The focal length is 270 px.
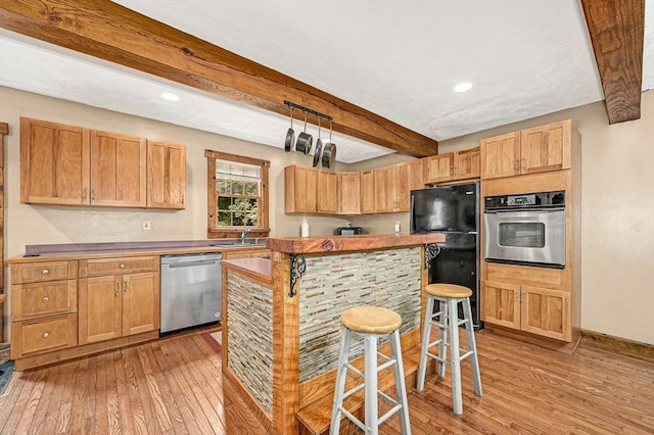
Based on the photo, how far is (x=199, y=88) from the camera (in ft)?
6.88

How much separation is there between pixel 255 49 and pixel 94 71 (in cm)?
158

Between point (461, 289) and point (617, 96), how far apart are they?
2239 mm

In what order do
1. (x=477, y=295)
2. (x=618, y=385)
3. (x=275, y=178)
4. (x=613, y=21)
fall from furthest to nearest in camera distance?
(x=275, y=178) > (x=477, y=295) > (x=618, y=385) > (x=613, y=21)

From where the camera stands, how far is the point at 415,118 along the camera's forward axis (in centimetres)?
340

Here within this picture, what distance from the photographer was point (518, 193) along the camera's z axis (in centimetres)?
305

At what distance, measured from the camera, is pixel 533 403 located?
1.96m

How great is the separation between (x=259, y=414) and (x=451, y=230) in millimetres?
2935

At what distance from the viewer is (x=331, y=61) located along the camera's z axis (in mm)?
2188

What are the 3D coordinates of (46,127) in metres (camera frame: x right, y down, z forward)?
(-2.73, -0.88, 2.68)

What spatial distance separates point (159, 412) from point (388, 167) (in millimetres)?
4232

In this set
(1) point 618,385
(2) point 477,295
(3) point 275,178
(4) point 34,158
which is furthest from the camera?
(3) point 275,178

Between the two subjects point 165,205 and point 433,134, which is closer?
point 165,205

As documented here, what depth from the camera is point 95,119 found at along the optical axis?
312cm

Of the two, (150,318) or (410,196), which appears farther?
(410,196)

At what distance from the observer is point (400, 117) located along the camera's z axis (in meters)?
3.36

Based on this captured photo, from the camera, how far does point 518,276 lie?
3.03 m

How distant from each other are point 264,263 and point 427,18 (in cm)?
199

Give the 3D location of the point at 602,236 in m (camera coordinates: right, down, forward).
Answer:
(2.97, 0.20, 2.97)

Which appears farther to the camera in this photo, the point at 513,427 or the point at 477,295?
the point at 477,295

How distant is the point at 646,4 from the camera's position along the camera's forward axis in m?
1.69

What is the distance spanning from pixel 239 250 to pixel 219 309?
2.51ft

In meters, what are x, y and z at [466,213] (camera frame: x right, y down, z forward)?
(1.75, -0.04, 3.44)
